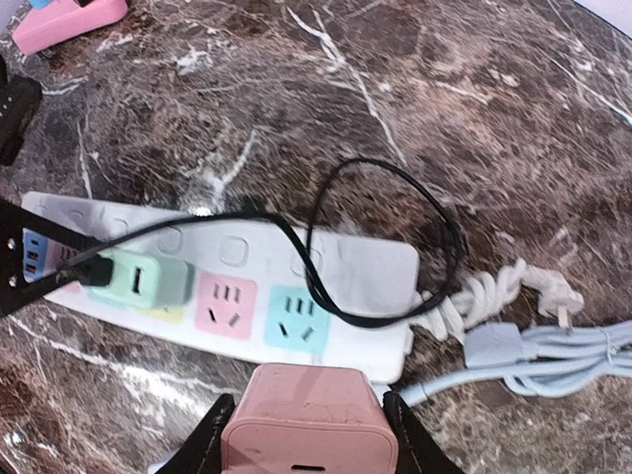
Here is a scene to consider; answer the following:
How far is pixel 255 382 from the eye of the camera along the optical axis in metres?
0.089

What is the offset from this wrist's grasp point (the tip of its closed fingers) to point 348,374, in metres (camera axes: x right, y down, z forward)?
(0.012, -0.010, 0.005)

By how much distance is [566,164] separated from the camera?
20.8 cm

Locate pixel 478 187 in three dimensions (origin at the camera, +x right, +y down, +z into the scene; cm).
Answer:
(11.8, -3.5, 21.2)

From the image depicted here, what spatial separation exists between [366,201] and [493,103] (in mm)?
131

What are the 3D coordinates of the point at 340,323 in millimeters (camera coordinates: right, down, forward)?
(18, 46, 177)

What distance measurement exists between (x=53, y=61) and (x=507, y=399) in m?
0.525

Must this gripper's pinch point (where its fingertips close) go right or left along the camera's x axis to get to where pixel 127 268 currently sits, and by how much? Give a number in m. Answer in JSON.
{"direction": "left", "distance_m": 0.085}

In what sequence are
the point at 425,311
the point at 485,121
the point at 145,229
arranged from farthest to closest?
the point at 485,121 → the point at 145,229 → the point at 425,311

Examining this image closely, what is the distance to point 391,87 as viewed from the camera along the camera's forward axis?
0.743ft

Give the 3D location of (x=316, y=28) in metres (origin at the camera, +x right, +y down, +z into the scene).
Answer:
(0.008, -0.170, 0.239)

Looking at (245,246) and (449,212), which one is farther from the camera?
(449,212)

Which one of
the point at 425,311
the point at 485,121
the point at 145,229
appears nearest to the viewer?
the point at 425,311

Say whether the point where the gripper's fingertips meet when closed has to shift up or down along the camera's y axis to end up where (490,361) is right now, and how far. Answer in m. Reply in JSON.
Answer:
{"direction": "down", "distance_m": 0.022}

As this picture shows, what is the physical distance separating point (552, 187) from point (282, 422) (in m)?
0.248

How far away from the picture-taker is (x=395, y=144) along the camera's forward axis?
0.220 m

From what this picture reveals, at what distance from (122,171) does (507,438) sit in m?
0.353

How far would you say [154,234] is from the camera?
19.4cm

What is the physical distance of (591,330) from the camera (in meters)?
0.174

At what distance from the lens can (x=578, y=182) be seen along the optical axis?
20.5 cm

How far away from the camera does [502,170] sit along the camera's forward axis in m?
0.212

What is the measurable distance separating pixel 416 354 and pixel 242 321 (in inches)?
4.37

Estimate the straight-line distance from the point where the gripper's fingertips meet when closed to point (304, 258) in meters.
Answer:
0.098

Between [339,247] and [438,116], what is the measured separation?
4.99 inches

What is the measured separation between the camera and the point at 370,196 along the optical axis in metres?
0.217

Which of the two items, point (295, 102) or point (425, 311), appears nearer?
point (425, 311)
